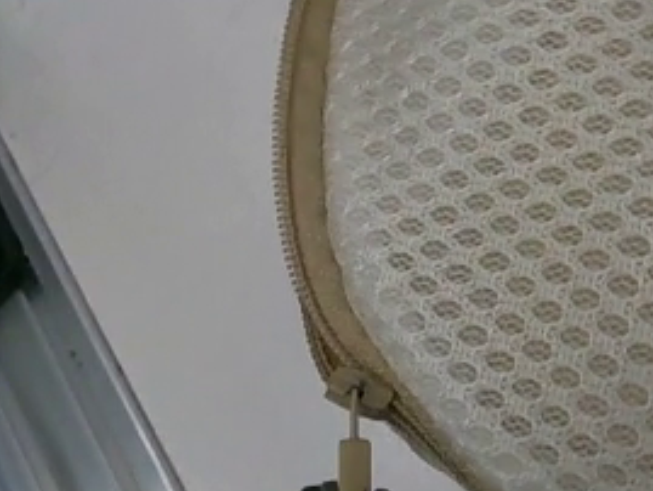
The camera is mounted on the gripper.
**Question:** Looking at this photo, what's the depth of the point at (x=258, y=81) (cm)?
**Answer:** 32.7 centimetres

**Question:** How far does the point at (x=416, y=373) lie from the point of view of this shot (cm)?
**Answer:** 12.8 centimetres

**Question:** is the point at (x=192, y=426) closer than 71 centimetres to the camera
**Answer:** Yep

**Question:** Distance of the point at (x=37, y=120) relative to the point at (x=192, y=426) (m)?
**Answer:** 0.139 metres

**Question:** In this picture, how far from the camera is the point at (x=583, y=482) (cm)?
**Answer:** 12.1 centimetres

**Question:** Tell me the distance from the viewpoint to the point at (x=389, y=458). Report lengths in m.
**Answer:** 0.275 metres

